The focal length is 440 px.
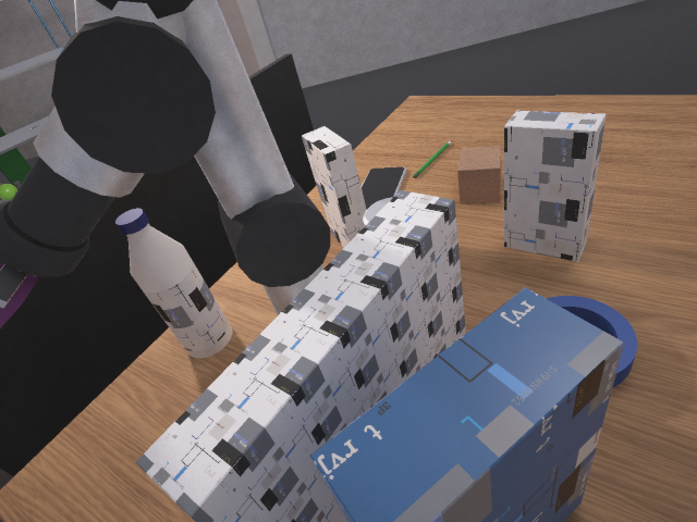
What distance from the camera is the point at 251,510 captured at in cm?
27.0

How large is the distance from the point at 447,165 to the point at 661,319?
1.437 ft

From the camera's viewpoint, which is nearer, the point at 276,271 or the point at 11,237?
the point at 11,237

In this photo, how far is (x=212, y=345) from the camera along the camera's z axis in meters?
0.568

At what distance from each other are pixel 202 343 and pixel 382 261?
316 millimetres

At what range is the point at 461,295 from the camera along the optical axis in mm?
466

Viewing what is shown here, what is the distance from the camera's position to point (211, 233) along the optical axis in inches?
43.72

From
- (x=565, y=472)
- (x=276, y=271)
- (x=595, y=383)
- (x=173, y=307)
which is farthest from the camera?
(x=173, y=307)

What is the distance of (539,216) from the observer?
1.790ft

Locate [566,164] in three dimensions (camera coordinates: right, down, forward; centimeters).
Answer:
(24.0, -10.6, 48.4)

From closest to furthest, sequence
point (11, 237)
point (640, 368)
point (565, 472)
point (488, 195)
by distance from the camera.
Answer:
point (565, 472), point (11, 237), point (640, 368), point (488, 195)

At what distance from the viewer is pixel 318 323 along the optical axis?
0.315 m

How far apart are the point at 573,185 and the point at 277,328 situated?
376mm

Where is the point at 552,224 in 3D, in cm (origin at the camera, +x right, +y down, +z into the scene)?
(25.1, -4.5, 54.2)

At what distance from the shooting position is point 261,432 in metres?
0.259

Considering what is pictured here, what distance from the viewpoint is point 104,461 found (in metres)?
0.490

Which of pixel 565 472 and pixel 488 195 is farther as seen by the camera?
pixel 488 195

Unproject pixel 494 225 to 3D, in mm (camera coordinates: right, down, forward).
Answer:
(215, -52, 647)

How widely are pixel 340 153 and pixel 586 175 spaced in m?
0.283

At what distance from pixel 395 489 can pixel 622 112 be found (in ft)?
2.834

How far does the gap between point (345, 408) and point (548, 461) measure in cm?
14.2

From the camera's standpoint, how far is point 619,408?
1.342 ft

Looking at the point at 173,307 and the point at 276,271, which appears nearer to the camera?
the point at 276,271
